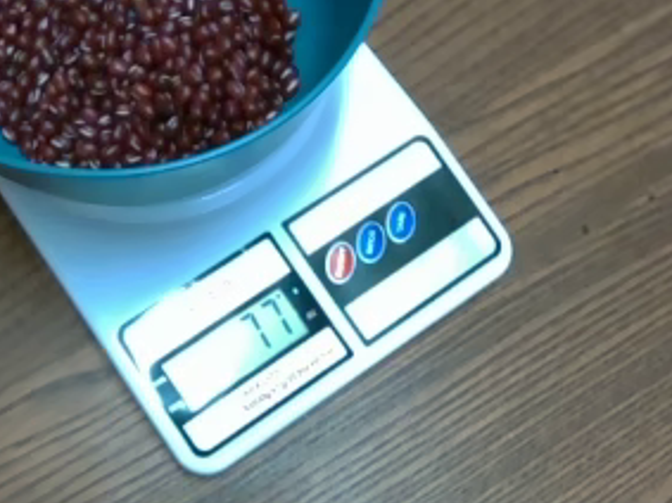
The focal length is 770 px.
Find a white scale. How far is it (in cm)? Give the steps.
Location: (250, 288)
Opposite edges: (93, 333), (421, 115)
Span in the image = sqrt((421 - 93)^2 + (333 - 115)^2) = 394 px
Actual span: about 15.1 cm
Depth = focal length * actual span / span in the image = 770 * 15.1 / 394 = 29.5 cm
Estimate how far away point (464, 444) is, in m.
0.293
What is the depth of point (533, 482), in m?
0.291
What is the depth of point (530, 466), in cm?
29.2
